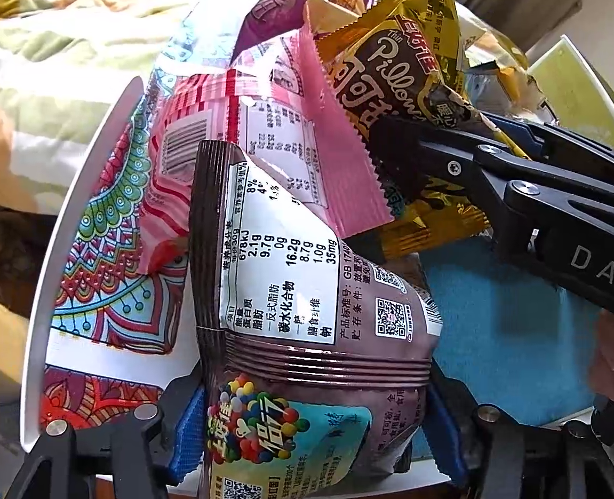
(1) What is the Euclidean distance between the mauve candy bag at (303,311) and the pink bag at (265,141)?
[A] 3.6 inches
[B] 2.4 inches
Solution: B
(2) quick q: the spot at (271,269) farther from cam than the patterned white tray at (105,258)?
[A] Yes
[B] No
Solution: B
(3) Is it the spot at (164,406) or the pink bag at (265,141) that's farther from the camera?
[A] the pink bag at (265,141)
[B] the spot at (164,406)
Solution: A
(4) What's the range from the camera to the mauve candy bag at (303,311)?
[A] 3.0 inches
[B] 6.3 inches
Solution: A
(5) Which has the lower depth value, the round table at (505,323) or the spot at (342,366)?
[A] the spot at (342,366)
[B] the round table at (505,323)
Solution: A
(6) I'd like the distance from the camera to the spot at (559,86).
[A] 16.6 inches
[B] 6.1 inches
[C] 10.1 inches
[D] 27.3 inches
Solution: C
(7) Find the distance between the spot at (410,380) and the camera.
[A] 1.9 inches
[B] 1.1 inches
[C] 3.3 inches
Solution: C
